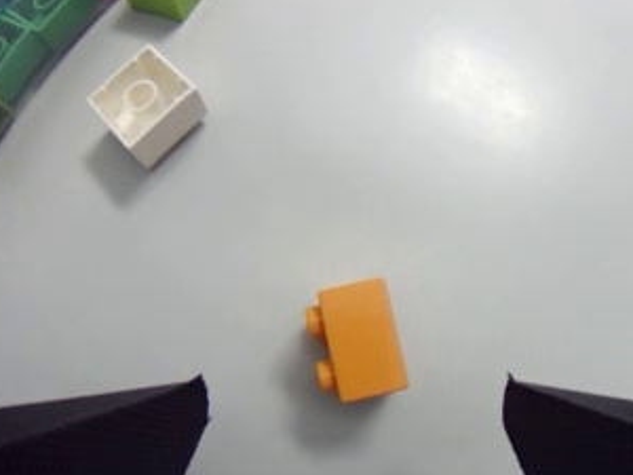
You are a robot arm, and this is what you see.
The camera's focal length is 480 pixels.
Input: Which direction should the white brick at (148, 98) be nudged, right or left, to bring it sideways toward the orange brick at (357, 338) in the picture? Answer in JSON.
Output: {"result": "right"}
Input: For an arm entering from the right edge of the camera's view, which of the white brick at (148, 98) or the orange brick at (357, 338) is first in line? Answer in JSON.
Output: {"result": "the orange brick"}
